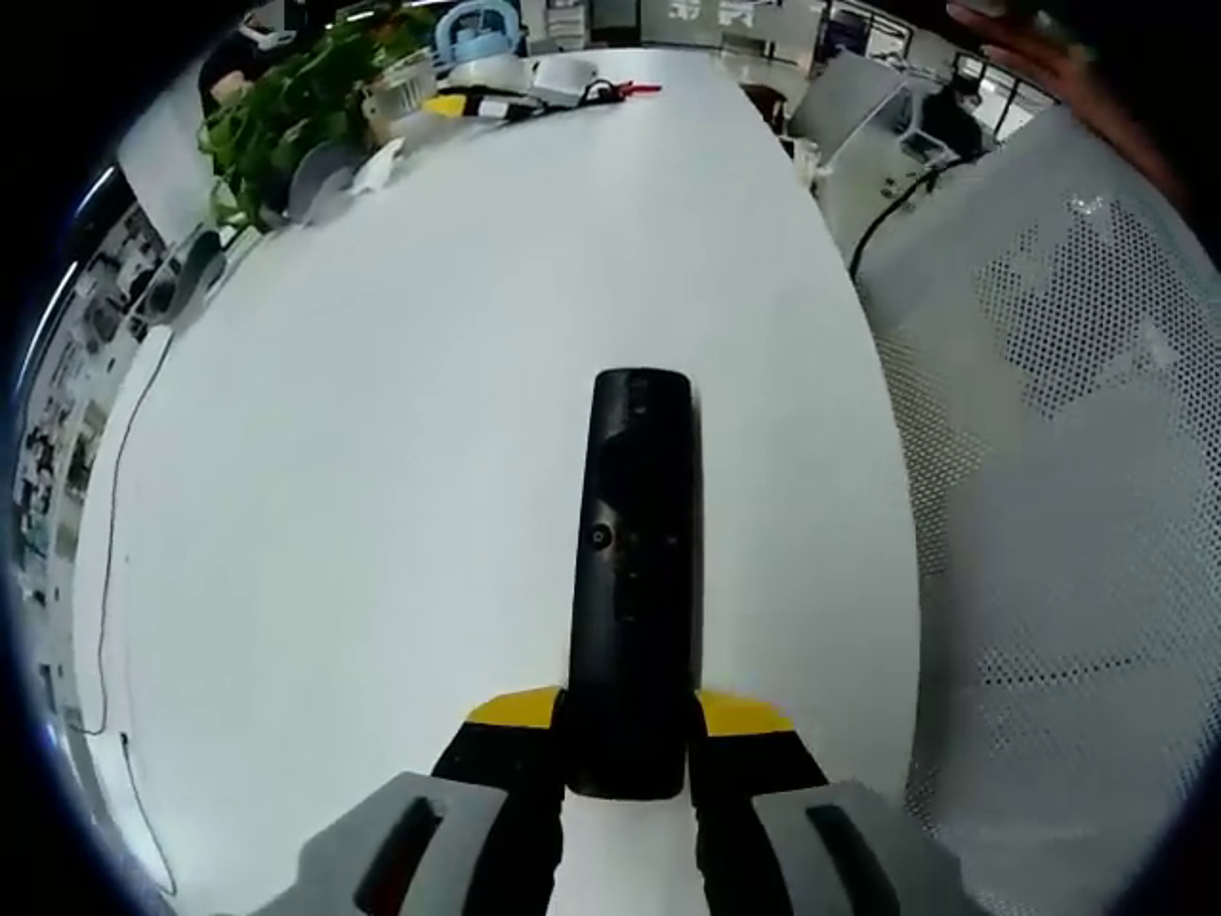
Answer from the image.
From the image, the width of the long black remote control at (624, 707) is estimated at 4 cm.
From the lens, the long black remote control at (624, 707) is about 10 cm away.
